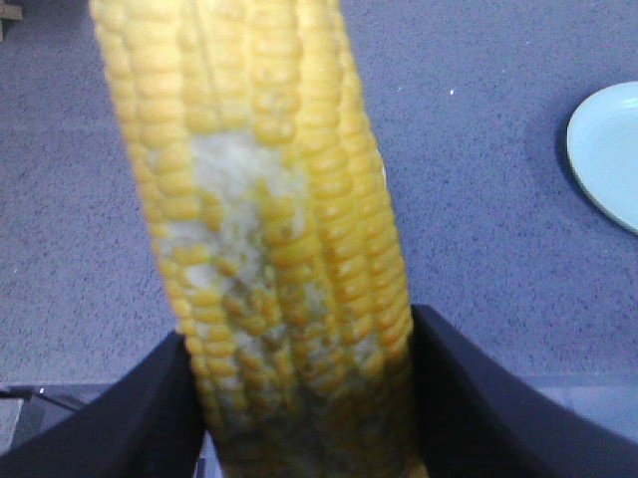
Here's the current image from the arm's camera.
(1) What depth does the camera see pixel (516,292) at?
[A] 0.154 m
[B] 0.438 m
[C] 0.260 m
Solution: B
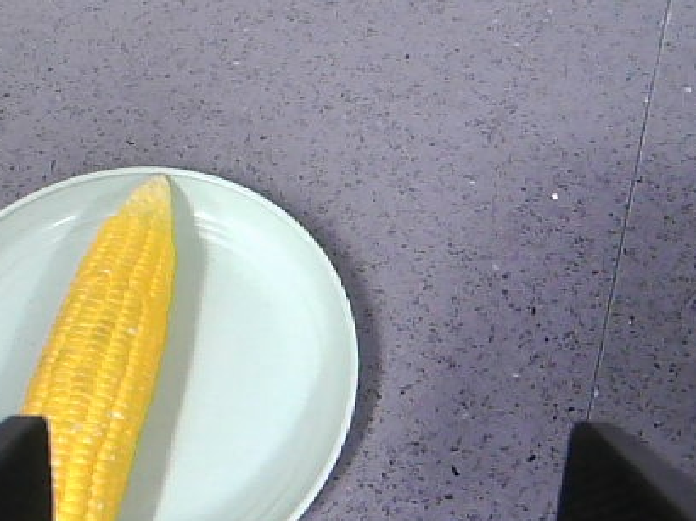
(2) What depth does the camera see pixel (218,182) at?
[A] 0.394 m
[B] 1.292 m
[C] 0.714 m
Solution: A
